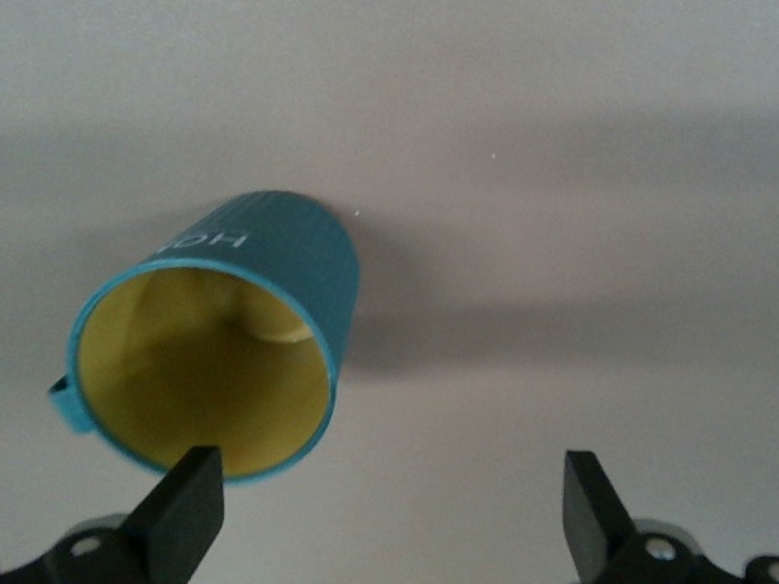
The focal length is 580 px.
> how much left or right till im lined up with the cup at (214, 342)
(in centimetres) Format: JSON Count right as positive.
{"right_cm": -8.9}
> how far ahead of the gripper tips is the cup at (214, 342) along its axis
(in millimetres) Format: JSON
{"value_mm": 102}
